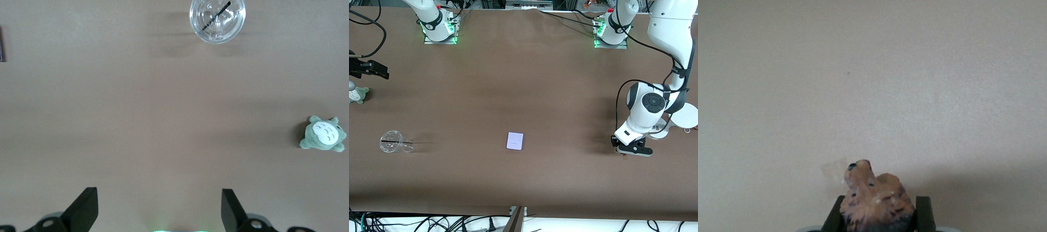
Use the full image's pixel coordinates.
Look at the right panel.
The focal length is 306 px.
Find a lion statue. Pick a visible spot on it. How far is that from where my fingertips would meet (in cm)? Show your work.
Where the fingertips would meet: pixel (882, 214), depth: about 16.4 cm
Lion statue: pixel (876, 209), depth: about 12.0 cm
Ahead = object depth - fingertip depth = 12.0 - 16.4 = -4.4 cm
Right of the fingertips: about 0.1 cm
Down from the fingertips: about -1.9 cm
Distance = sqrt(ahead^2 + right^2 + down^2) = sqrt((-4.4)^2 + 0.1^2 + (-1.9)^2) = 4.8 cm
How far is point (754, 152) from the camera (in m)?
0.257
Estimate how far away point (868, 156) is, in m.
0.244
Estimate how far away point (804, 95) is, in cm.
25.9
